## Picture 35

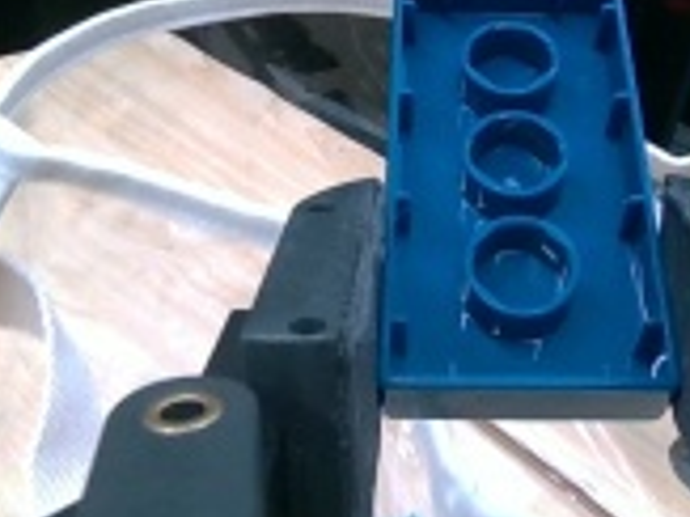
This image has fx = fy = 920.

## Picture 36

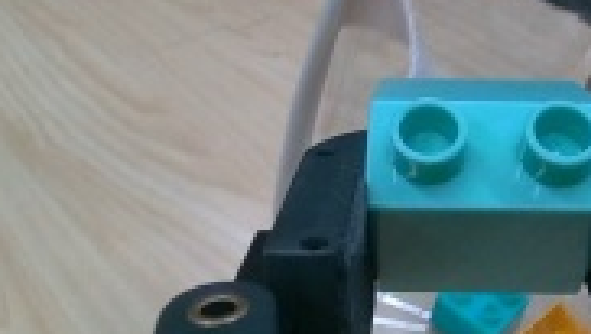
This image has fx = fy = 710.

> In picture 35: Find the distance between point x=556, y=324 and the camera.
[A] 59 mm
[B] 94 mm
[B]
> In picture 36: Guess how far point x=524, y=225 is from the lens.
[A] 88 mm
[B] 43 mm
[A]
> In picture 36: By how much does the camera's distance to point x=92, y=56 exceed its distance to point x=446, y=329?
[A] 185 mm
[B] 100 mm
[A]
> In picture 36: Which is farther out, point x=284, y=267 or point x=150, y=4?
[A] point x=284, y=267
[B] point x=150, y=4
[B]
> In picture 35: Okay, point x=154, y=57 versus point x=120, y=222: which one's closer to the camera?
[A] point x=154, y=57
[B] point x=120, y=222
[B]
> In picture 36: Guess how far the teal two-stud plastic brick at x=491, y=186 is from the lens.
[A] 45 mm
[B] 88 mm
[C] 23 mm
[B]
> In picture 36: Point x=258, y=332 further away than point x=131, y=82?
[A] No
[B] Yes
[A]
